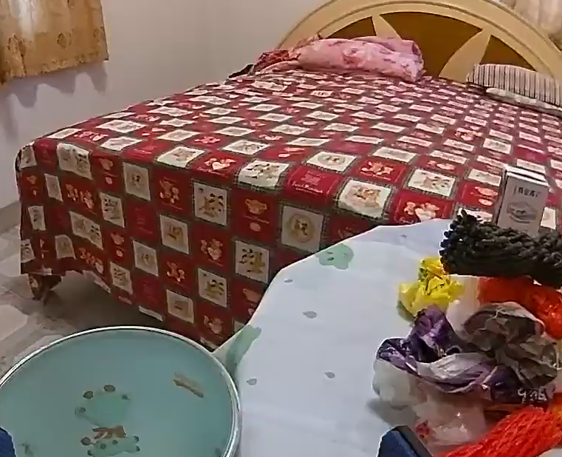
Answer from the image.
Seen from the camera, the surface at 348,4 lies further off than the surface at 421,399 by about 85.0 inches.
Seen from the camera, the surface at 69,215 lies further off than the teal bin located at 122,439 by about 27.4 inches.
Seen from the camera, the surface at 68,102 lies further off than the surface at 384,384 by about 70.7 inches.
Seen from the camera, the surface at 305,9 lies further off than the surface at 491,168 by about 67.9 inches.
